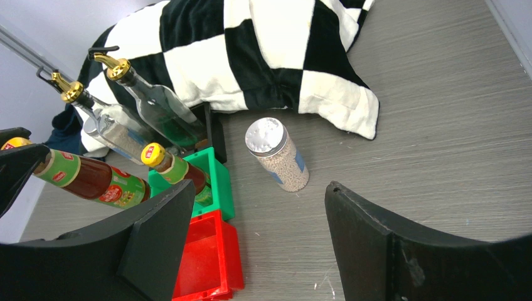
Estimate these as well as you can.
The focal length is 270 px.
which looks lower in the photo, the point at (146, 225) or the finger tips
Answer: The point at (146, 225).
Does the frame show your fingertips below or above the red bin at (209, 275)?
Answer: Above.
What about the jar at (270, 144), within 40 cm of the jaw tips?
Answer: Yes.
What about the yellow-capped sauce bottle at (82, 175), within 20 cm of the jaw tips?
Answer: No.
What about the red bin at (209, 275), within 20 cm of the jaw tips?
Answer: No.
